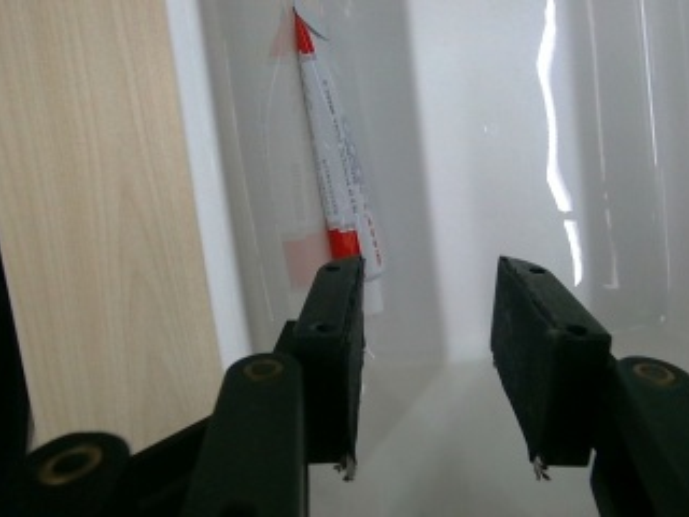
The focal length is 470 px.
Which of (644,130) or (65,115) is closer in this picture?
(644,130)

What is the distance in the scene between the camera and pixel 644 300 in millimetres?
217

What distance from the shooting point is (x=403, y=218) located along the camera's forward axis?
0.225m

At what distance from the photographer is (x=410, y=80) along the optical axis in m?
0.219

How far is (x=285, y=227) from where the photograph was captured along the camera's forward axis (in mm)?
234

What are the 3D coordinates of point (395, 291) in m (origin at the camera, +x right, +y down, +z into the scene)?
(0.025, 0.016, 0.229)

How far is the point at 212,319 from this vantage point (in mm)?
242

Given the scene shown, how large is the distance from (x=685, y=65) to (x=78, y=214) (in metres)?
0.302

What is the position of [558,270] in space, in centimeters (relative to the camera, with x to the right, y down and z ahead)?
(10.5, 0.6, 22.1)

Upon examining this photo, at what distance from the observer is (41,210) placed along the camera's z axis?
246 millimetres

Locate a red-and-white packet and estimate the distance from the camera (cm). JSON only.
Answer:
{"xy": [343, 182], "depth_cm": 20.8}

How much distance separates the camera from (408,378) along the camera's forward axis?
23.2 cm

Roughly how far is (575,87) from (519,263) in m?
0.159

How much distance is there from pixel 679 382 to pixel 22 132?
28.6 cm

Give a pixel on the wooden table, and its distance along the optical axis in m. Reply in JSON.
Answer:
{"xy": [89, 216], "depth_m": 0.244}

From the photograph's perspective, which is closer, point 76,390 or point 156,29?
point 156,29

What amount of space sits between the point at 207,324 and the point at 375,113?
13.4 centimetres

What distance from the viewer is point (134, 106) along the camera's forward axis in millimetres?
237

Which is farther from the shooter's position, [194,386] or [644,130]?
[194,386]
